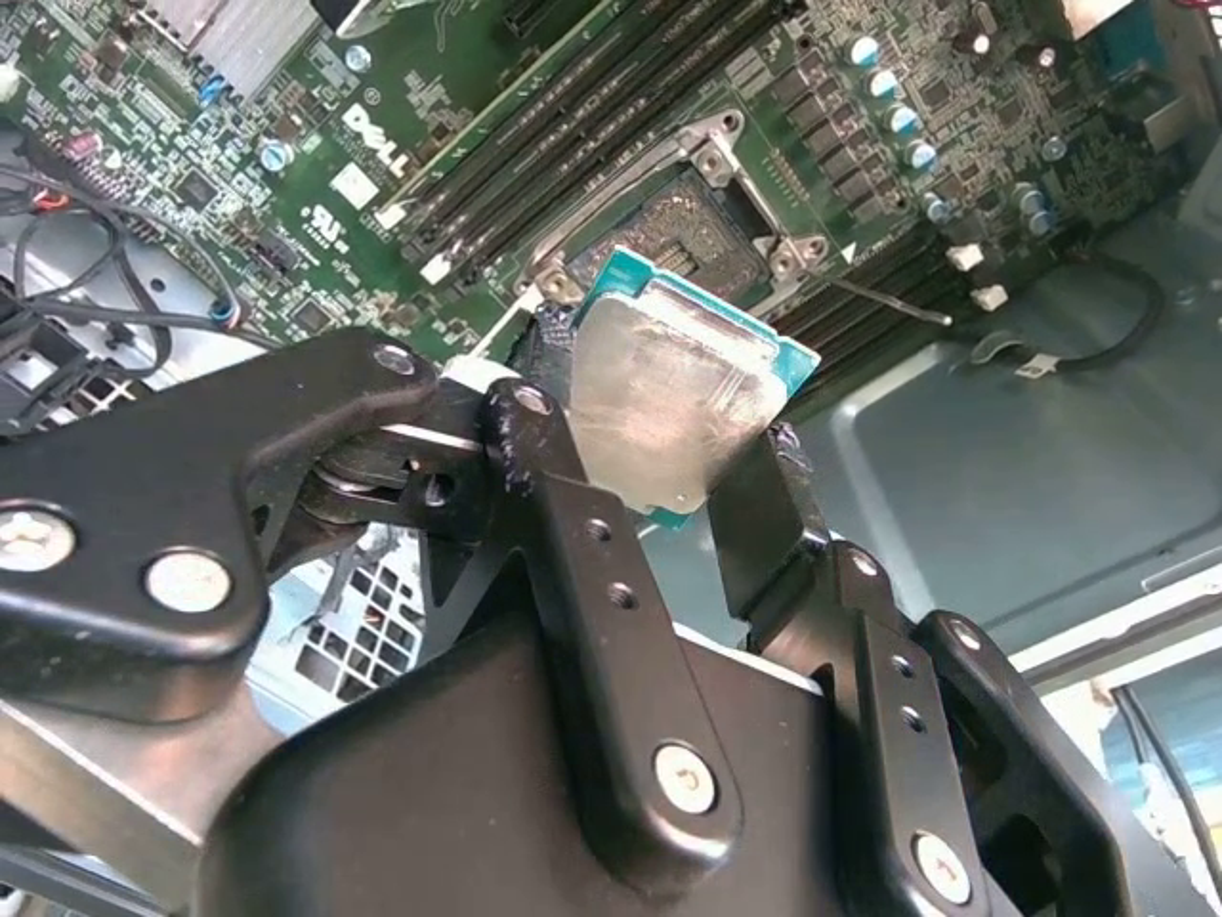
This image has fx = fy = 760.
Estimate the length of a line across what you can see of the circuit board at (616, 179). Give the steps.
True span ≈ 37.9 cm
Edges: (104, 179), (1173, 179)
Span in pixels = 1173 - 104 = 1069 px
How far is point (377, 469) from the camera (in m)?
0.11
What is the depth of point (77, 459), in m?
0.07
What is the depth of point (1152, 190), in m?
0.27
